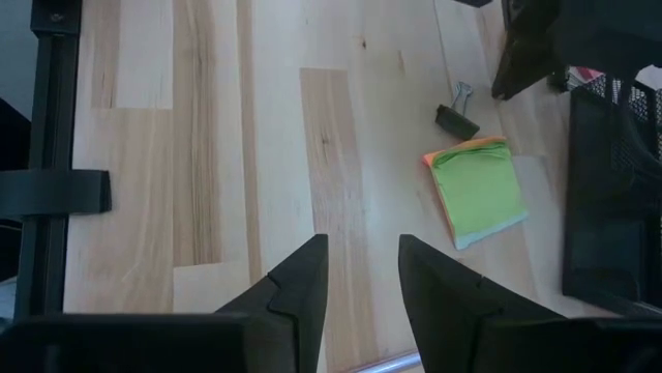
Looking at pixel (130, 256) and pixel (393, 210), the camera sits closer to pixel (130, 256).
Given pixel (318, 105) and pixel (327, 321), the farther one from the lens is pixel (318, 105).
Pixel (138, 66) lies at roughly 22.2 centimeters from the camera.
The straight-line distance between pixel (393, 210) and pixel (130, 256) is 17.4 centimeters.
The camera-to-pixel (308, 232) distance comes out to 22.7 centimeters.
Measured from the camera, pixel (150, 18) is 23.2 centimeters away.
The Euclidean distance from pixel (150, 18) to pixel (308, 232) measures 18.7 centimeters.
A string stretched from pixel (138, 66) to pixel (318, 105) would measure 12.5 centimeters.
